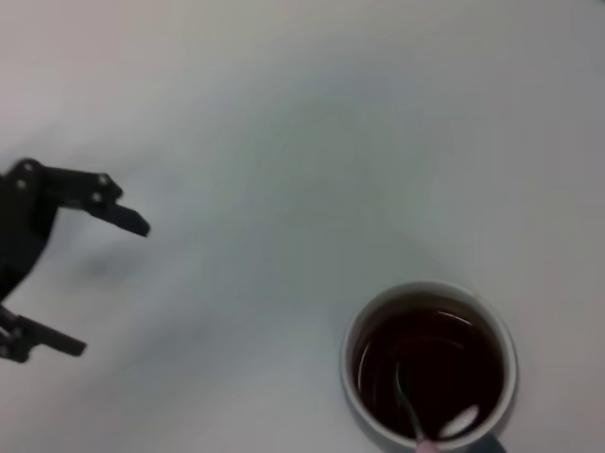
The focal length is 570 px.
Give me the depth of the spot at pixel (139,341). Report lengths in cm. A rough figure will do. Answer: The depth is 39 cm.
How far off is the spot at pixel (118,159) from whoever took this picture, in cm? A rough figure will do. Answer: Looks like 46 cm.
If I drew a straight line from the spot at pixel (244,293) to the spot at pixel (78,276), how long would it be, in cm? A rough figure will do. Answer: Looks like 13 cm.
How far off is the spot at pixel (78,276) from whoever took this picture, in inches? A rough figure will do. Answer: 17 in or so.
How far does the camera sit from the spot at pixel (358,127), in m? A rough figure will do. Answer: I'd estimate 0.42 m.
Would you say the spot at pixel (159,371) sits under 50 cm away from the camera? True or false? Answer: True
